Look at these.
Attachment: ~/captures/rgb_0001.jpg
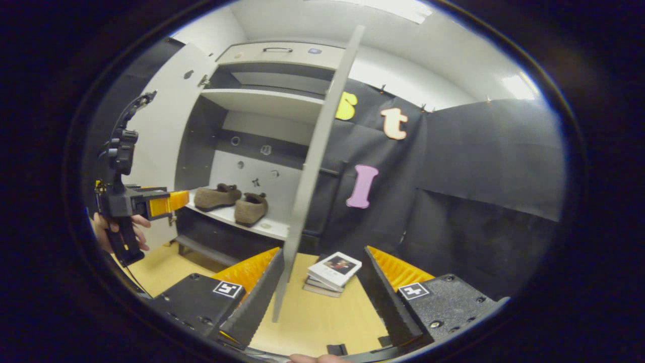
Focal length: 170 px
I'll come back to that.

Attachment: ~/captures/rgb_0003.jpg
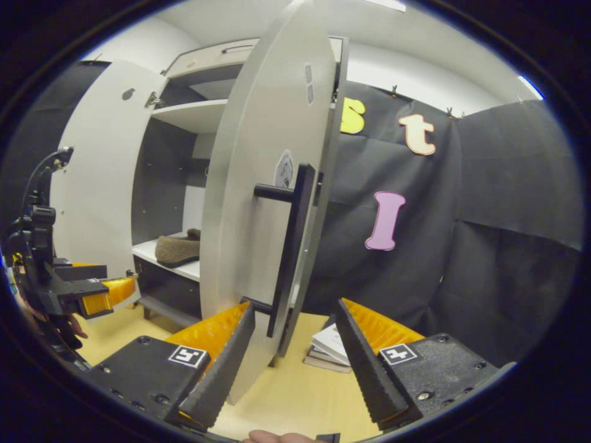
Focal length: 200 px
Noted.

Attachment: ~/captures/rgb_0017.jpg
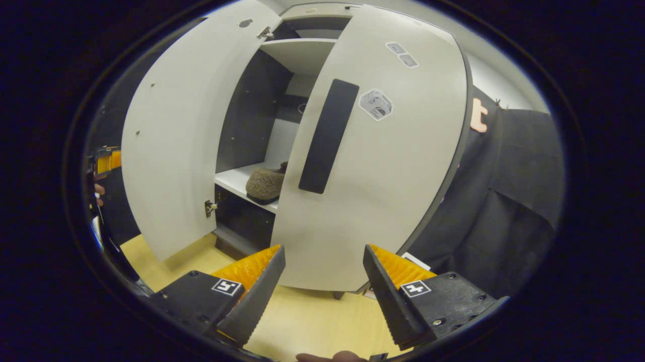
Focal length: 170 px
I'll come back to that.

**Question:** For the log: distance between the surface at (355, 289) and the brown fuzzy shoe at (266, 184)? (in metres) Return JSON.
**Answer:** {"result_m": 0.374}

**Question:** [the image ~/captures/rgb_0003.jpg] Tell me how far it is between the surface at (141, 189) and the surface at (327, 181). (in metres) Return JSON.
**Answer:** {"result_m": 0.520}

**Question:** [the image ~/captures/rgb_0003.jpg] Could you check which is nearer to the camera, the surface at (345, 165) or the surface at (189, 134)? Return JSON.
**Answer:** {"result": "surface at (189, 134)"}

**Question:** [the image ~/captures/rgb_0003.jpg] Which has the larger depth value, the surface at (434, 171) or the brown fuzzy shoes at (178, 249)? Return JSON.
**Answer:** {"result": "surface at (434, 171)"}

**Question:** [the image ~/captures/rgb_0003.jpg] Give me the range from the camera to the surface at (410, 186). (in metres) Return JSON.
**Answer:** {"result_m": 0.758}

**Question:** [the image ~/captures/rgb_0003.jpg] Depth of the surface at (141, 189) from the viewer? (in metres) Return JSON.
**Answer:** {"result_m": 0.442}

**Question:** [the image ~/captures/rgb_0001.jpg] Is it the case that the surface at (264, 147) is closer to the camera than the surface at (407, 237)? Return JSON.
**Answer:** {"result": true}

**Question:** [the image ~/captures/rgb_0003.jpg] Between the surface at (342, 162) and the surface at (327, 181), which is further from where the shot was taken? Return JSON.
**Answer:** {"result": "surface at (342, 162)"}

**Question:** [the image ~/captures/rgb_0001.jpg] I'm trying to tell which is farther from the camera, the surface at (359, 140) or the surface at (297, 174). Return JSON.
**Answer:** {"result": "surface at (359, 140)"}

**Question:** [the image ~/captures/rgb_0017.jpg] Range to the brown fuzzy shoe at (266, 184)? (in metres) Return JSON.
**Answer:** {"result_m": 0.308}

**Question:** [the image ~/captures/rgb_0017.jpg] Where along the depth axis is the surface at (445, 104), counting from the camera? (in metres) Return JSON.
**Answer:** {"result_m": 0.161}

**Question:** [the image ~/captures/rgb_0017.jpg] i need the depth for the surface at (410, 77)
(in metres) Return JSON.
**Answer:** {"result_m": 0.154}

